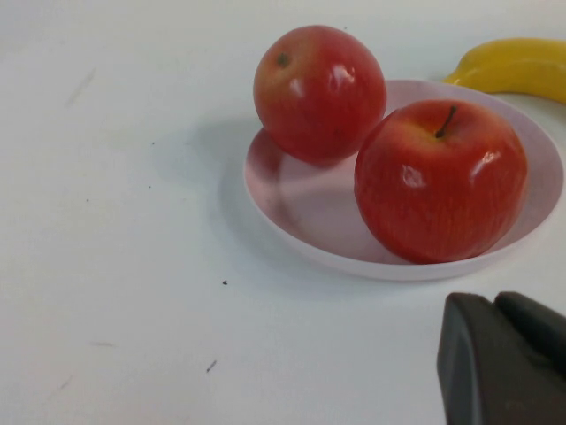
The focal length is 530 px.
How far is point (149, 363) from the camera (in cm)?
25.5
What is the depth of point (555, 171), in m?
0.31
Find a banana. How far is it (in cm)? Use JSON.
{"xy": [506, 65], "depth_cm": 38.2}
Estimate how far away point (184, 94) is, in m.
0.44
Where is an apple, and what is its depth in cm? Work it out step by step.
Pixel: (440, 172)
Edge pixels: (355, 181), (526, 181)
Size in the image = 526 - 355 = 171 px
Real size ≈ 7.8 cm
Depth = focal length × real size / size in the image = 530 × 7.8 / 171 = 24.2 cm
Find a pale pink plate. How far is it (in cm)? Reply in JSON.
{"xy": [307, 203], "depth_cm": 32.5}
